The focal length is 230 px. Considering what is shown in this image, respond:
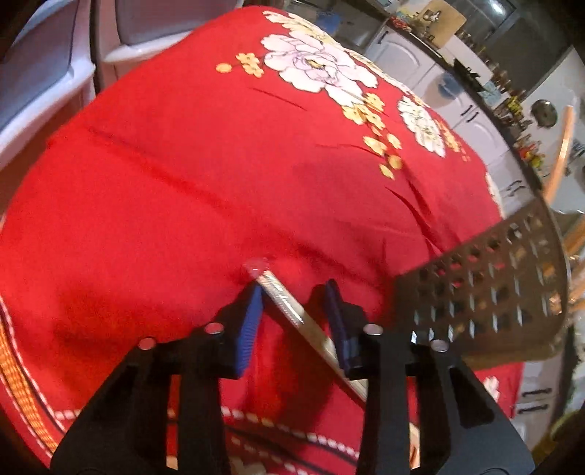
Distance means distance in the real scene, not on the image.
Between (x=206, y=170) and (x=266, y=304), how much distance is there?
3.28 inches

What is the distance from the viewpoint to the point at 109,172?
0.322ft

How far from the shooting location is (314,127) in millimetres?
180

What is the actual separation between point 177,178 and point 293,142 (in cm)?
9.0

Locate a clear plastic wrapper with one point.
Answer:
(292, 310)

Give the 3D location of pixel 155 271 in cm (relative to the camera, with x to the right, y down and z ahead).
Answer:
(-6.6, 1.9, 9.4)

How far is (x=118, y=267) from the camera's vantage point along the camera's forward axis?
0.283ft

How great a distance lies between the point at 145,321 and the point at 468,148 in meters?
0.631

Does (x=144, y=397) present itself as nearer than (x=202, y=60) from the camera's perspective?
Yes

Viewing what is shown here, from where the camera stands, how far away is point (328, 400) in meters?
0.100

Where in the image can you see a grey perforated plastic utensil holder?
(486, 288)

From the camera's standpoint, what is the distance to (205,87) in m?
0.152

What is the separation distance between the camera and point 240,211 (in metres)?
0.123

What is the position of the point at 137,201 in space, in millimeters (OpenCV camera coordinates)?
(-84, -17, 101)

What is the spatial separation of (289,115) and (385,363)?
0.186 metres

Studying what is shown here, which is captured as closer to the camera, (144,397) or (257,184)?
(144,397)

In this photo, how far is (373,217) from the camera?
16.3 cm

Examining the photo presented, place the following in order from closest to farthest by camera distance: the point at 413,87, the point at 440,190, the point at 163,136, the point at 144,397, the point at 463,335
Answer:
the point at 144,397
the point at 463,335
the point at 163,136
the point at 440,190
the point at 413,87

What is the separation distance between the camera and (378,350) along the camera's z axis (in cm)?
6.6
